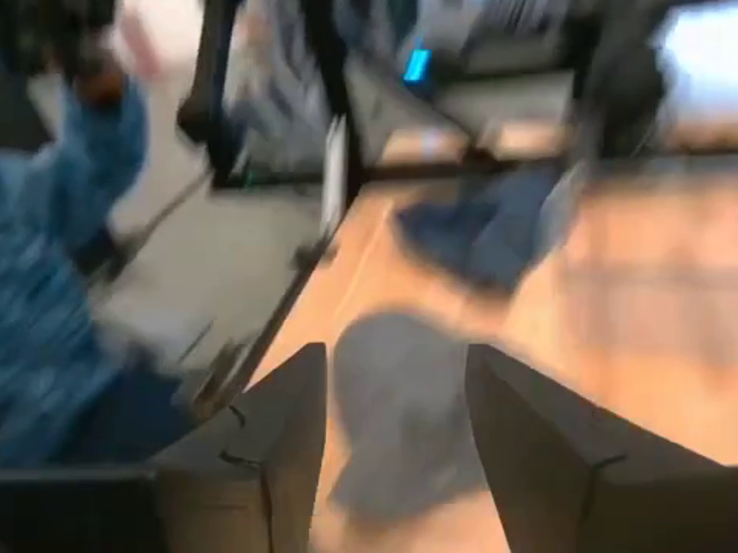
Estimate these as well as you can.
The picture puts the spot at <612, 518> at a depth of 5.9 centimeters.
The picture puts the spot at <22, 503> at a depth of 3.4 centimeters.
The picture puts the spot at <575, 37> at a depth of 87.3 centimeters.
